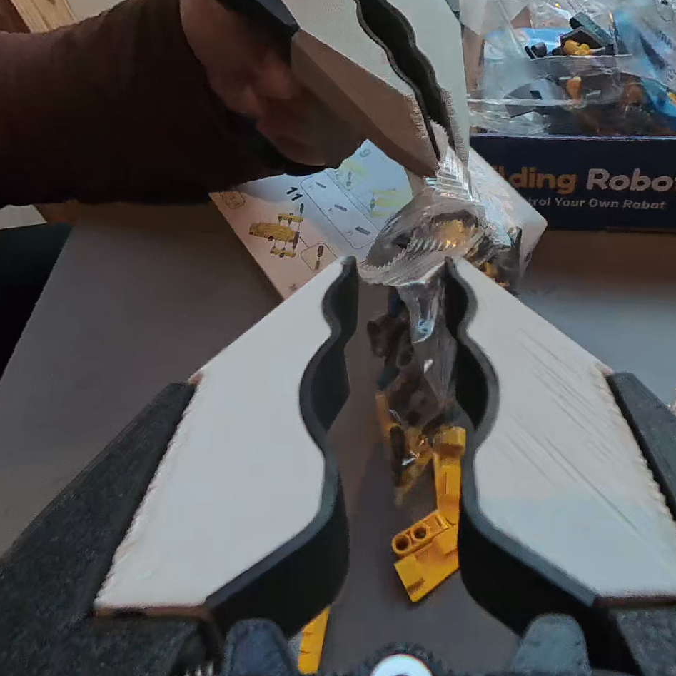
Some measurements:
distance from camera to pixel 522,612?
70 mm
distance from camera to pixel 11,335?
482 mm
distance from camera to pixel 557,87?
313 mm
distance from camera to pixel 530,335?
102 mm
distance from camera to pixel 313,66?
181 mm
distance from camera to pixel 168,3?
295 mm
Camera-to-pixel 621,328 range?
257 mm
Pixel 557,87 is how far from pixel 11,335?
435 mm
